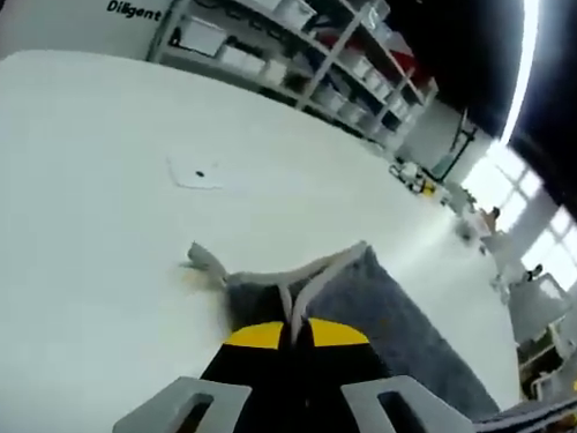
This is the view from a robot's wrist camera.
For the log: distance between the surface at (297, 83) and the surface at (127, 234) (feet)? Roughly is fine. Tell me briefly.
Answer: About 11ft.
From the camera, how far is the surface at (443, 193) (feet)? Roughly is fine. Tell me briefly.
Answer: It's roughly 5ft from the lens.
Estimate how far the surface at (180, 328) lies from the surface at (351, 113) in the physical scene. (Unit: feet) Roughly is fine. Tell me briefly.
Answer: Looks like 13ft.
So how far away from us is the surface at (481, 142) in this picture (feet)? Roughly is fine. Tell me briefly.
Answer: Around 14ft.
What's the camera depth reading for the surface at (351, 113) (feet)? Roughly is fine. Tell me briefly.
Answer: Roughly 12ft from the viewpoint.
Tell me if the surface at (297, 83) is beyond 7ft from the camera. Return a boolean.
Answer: True
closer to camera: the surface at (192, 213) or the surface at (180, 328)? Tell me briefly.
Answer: Going with the surface at (180, 328).
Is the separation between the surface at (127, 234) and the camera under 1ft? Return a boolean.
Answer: True
